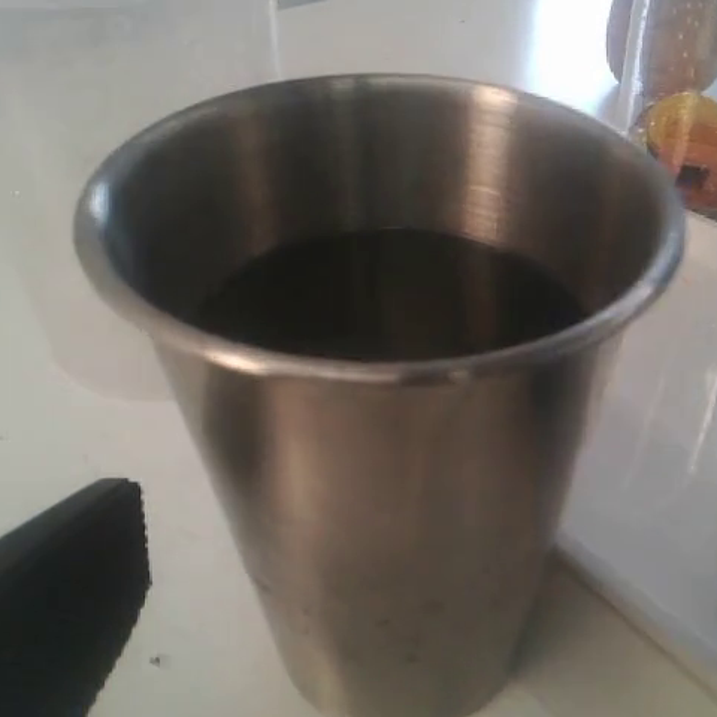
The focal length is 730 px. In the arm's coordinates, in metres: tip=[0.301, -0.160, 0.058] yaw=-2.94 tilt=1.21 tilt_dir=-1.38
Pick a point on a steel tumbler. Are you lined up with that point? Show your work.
Steel tumbler: at (386, 404)
Where the gripper would land if it went straight down: (421, 699)
Offset right in the picture ≈ -0.008 m
Offset up in the picture ≈ -0.015 m (measured parallel to the ground, though from here the point appears above the landing spot)
Picture right, in the arm's axes = (cos(yaw), sin(yaw)) = (cos(-2.94), sin(-2.94)) = (-0.980, -0.200)
Picture up, in the arm's axes = (-sin(yaw), cos(yaw)) = (0.200, -0.980)
Move = offset right × picture right + offset up × picture up = -0.008 × (-0.980, -0.200) + (-0.015) × (0.200, -0.980) = (0.005, 0.016) m
Goal = tip + move = (0.301, -0.160) + (0.005, 0.016) = (0.306, -0.144) m
Distance to move = √(0.005² + 0.016²) = 0.017 m
Lined up (within 0.02 m)? 0.017 < 0.02, so yes
